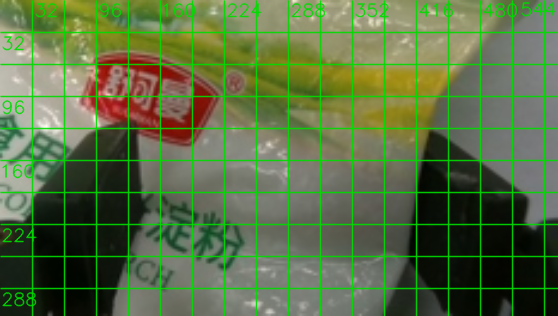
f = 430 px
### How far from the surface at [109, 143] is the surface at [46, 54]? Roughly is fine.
Just about 0.04 m.

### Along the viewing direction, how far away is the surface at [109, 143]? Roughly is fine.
I'd say 0.08 m.

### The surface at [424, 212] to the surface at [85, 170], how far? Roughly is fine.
0.06 m or so.

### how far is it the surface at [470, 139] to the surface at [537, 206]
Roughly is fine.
Around 0.02 m, point to point.

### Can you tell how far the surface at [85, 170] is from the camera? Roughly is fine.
Somewhere near 0.07 m.

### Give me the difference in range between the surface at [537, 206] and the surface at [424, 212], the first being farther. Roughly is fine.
By about 0.02 m.

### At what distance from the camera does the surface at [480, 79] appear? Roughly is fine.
Approximately 0.11 m.

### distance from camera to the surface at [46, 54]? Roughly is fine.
The camera is 0.11 m from the surface at [46, 54].

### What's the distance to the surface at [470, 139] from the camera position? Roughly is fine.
0.11 m or so.

